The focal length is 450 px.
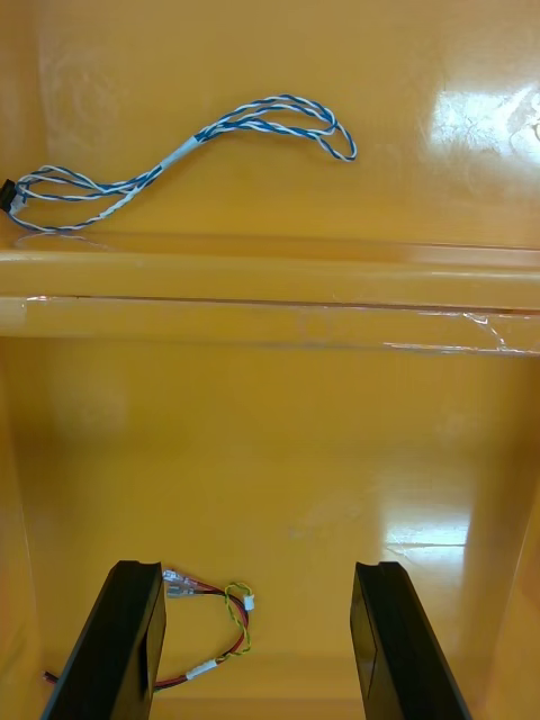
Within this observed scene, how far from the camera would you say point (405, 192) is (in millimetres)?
208

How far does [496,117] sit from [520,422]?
15.6cm

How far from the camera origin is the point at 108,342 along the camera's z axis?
0.226 meters

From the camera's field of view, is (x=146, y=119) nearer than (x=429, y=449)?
Yes

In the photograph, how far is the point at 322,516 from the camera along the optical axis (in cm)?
26.0

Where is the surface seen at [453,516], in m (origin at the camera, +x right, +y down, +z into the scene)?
(0.115, 0.093, 0.261)

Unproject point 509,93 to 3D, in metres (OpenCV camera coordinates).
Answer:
(0.111, -0.119, 0.196)

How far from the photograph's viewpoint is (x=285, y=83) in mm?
193

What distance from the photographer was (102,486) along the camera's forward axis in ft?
0.823

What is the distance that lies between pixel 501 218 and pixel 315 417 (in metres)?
0.135

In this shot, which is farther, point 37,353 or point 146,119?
point 37,353

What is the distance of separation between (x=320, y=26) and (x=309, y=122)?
3.7cm

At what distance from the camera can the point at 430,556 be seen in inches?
10.62

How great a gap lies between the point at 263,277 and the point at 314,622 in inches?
9.37

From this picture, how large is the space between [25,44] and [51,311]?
12.3cm

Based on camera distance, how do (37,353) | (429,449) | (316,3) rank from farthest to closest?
(429,449)
(37,353)
(316,3)

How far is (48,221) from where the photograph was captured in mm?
207

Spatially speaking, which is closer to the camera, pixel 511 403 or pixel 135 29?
pixel 135 29

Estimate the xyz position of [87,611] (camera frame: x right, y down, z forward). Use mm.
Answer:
(-110, 160, 279)

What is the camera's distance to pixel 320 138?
0.200 metres

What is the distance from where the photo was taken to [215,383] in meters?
0.234

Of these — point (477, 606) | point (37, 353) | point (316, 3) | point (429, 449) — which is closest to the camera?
point (316, 3)

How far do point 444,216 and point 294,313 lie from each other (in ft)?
0.348
